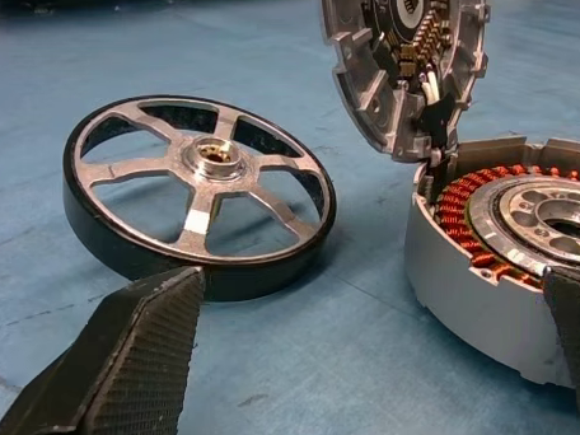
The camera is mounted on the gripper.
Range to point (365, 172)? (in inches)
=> 8.7 inches
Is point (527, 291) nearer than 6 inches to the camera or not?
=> yes
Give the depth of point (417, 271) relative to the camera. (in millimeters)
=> 138 millimeters
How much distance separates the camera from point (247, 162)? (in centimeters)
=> 16.9 centimeters
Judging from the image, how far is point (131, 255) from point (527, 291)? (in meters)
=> 0.098 meters
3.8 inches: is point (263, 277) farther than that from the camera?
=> yes
